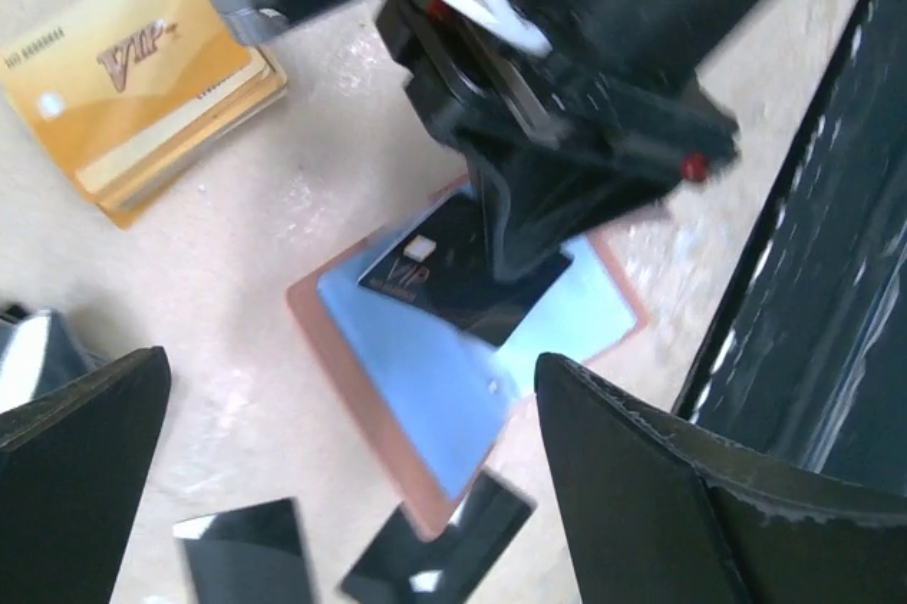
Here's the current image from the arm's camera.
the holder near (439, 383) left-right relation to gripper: right
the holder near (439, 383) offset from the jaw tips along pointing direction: 2 in
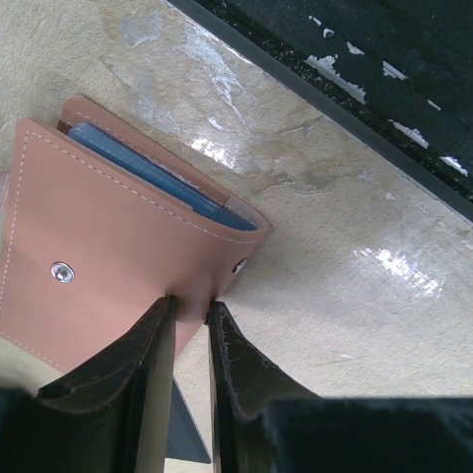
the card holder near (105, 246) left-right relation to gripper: left
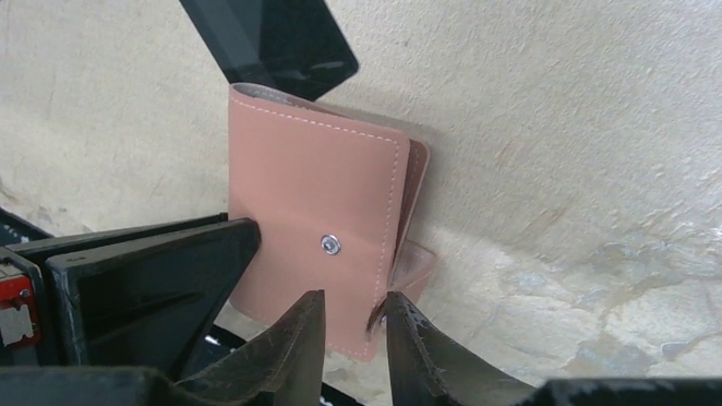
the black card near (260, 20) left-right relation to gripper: left
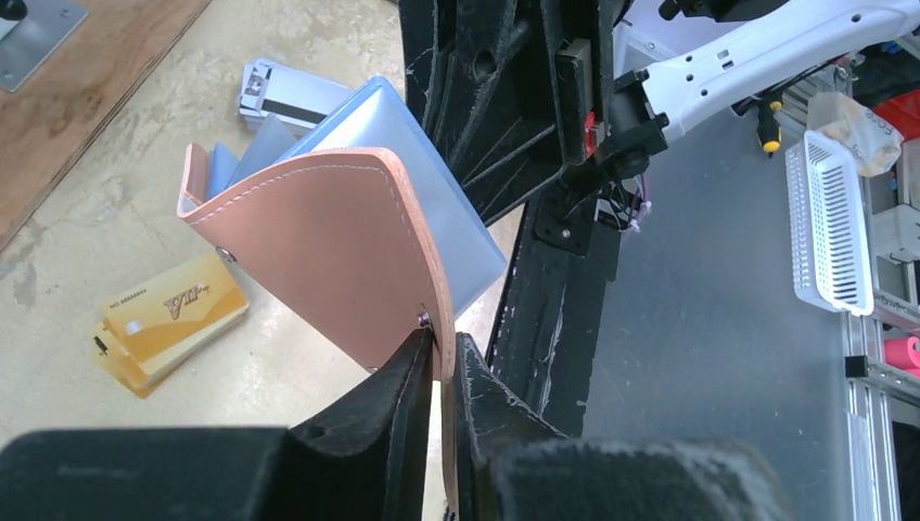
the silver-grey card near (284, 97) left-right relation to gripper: left
